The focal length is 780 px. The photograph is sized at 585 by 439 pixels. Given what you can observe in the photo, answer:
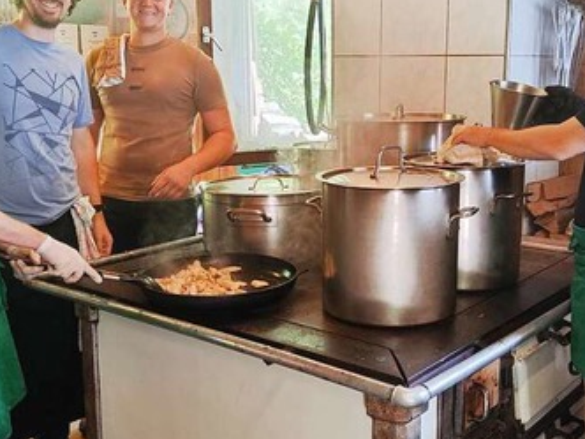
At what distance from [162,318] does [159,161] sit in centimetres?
113

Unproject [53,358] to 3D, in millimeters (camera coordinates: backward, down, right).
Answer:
(-2673, 470, -804)

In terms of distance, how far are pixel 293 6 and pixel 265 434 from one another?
13.0ft

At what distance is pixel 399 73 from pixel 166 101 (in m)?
0.98

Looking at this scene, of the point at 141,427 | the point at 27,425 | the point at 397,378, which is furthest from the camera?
the point at 27,425

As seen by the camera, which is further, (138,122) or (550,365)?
(138,122)

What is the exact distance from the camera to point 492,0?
2.89 m

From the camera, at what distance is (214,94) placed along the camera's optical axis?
298 centimetres

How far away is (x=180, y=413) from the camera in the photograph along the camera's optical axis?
207 centimetres

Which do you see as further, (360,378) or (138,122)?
(138,122)

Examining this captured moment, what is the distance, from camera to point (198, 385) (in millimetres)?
2002

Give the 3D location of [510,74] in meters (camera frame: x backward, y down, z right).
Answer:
(-2.91, -0.55, 0.82)

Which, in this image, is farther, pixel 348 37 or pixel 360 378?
pixel 348 37

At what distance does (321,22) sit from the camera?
11.2ft

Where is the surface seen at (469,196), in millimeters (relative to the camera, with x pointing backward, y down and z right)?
(-2022, -60, 464)

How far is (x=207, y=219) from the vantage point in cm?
234

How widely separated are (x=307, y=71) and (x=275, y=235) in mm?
1422

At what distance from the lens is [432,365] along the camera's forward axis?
62.8 inches

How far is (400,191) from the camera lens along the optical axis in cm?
167

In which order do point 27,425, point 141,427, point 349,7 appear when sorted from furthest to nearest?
point 349,7 > point 27,425 > point 141,427

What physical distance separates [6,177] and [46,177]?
0.39ft

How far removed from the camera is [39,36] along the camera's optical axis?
248cm

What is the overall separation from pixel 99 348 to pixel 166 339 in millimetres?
329
